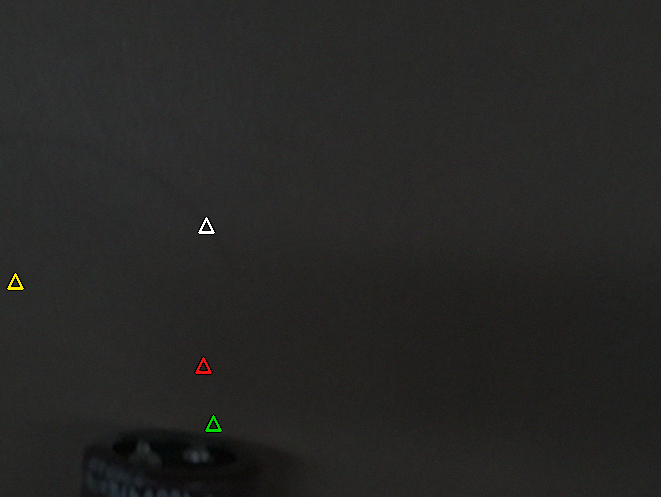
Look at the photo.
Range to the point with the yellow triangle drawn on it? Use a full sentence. In camera coordinates, the point with the yellow triangle drawn on it has a depth of 17.0 centimetres.
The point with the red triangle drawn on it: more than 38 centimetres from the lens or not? no
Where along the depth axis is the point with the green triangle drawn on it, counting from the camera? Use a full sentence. The point with the green triangle drawn on it lies at roughly 16.9 centimetres from the camera.
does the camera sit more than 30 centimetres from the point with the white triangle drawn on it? no
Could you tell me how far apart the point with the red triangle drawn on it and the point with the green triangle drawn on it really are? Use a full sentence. A straight line from the point with the red triangle drawn on it to the point with the green triangle drawn on it would be 1.1 centimetres long.
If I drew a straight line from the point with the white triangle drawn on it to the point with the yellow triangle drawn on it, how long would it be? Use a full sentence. The straight-line distance between the point with the white triangle drawn on it and the point with the yellow triangle drawn on it is 3.7 centimetres.
